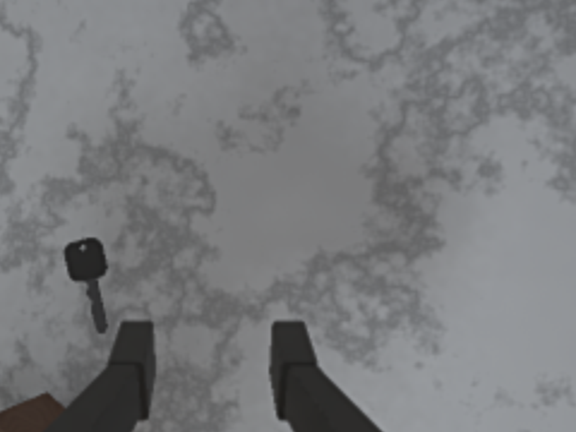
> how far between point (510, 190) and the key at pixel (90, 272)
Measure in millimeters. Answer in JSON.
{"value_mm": 205}
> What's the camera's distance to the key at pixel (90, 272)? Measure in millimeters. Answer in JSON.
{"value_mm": 262}
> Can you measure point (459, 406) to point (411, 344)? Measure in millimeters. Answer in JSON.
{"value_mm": 36}
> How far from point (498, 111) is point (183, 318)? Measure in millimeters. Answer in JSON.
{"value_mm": 174}
